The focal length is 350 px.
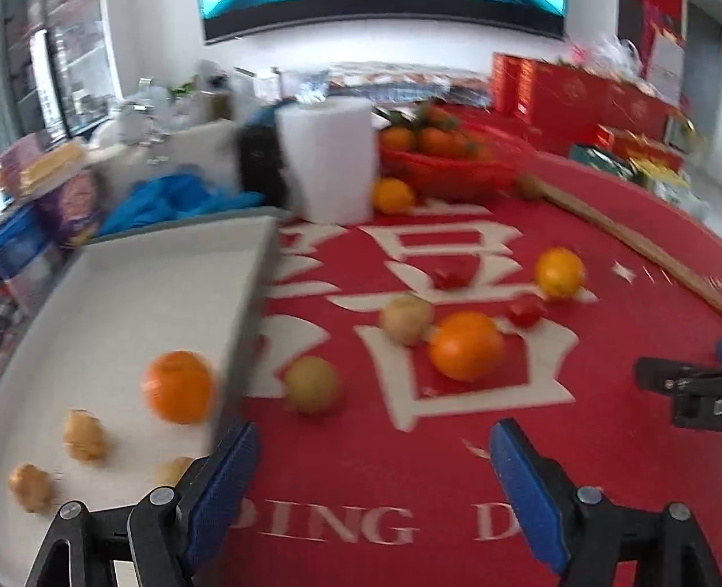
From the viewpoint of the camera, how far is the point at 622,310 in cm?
20.0

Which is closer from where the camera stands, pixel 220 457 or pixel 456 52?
pixel 220 457

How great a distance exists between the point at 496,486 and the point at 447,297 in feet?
0.399

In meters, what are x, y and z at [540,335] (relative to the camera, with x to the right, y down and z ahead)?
(0.106, 0.023, 0.189)

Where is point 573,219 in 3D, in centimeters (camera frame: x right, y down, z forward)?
(20.7, -7.9, 29.7)

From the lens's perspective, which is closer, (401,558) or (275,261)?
(401,558)

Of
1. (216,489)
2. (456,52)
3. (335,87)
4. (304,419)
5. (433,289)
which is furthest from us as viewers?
(456,52)

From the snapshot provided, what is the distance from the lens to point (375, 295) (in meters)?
0.223

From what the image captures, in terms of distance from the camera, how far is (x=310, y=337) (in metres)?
0.200

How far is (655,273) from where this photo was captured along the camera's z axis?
0.755 feet

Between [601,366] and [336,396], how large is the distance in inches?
5.97

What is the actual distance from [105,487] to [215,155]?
265 mm

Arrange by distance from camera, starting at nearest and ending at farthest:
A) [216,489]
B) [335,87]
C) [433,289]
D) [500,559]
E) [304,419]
[216,489], [500,559], [304,419], [433,289], [335,87]

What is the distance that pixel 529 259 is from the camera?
0.246m

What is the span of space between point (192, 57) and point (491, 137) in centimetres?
186.6

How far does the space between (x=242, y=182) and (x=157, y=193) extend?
0.258ft

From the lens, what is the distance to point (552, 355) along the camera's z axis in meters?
0.177

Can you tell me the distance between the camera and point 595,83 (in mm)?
1030

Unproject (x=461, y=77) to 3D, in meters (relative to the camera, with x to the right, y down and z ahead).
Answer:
(0.440, -1.001, 1.345)

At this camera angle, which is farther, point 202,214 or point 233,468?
point 202,214

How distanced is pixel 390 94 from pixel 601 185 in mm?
1222

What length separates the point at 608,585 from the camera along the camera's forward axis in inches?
1.35

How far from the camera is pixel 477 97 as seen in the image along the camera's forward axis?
1.360 m
